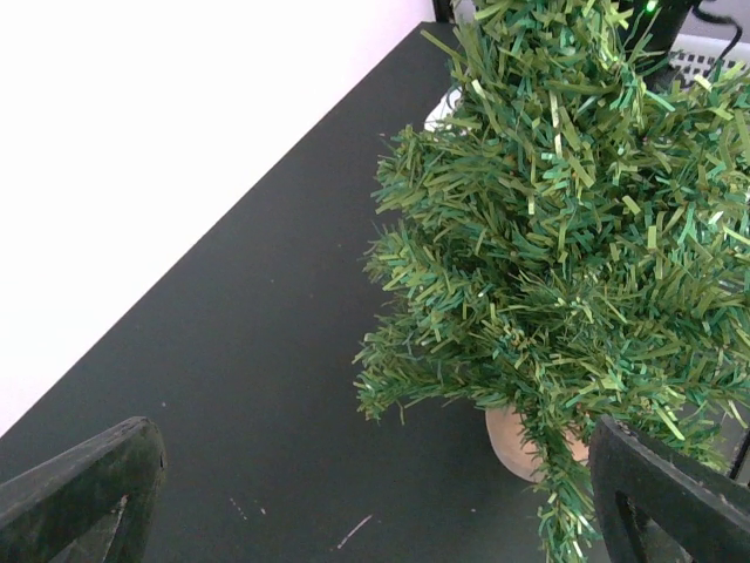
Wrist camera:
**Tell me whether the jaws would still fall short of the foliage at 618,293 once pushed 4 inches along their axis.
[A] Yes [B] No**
B

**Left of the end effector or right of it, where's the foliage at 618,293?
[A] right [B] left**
A

